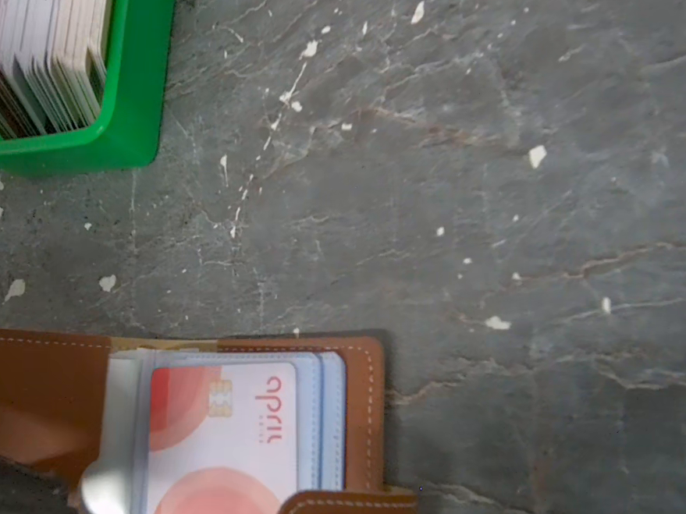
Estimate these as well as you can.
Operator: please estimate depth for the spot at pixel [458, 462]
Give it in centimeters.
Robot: Approximately 15.4 centimeters.
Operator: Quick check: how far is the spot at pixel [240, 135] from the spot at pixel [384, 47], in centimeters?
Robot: Approximately 5.7 centimeters.
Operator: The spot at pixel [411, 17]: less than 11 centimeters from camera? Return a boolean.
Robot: False
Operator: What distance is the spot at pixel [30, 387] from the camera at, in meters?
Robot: Approximately 0.160 meters.
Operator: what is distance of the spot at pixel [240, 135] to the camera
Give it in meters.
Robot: Approximately 0.202 meters.
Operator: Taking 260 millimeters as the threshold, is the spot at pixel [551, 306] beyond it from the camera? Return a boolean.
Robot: False
